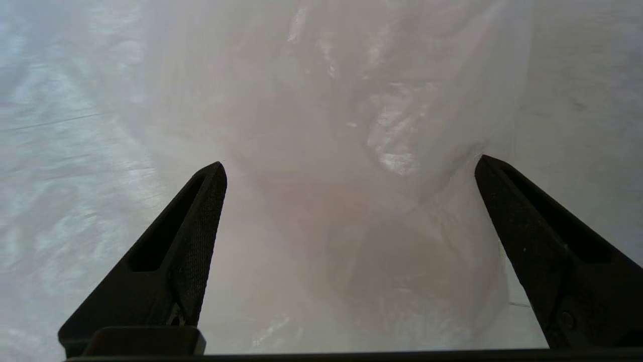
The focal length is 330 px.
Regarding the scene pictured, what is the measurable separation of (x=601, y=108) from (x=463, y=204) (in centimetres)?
8.4

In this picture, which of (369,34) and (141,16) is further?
(141,16)

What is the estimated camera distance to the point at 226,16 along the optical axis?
0.199 metres

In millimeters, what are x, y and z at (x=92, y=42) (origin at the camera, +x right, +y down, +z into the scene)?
(-166, -104, 237)

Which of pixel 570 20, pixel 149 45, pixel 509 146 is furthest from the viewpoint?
pixel 149 45

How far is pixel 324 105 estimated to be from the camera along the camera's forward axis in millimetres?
207

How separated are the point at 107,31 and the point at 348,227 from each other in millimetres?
222

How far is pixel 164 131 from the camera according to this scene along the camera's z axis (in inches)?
10.30

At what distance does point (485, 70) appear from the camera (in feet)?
0.549

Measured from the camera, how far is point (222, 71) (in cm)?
21.9

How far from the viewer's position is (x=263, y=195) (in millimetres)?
247

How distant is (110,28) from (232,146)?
0.117 m

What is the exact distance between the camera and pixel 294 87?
20.8 cm

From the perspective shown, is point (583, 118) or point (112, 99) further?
point (112, 99)

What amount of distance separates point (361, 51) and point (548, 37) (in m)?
0.090

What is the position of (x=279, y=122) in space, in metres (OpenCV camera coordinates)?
(-0.029, -0.043, 0.224)

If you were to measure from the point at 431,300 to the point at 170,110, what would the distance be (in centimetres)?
24.5

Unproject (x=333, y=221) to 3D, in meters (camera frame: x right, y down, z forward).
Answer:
(0.009, 0.027, 0.241)

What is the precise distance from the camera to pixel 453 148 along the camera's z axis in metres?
0.193

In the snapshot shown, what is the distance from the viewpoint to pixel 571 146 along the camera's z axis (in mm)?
171

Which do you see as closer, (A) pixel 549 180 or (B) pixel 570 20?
(B) pixel 570 20

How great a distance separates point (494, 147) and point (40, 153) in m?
0.345

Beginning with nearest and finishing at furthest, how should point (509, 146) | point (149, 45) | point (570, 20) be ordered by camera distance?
point (570, 20), point (509, 146), point (149, 45)
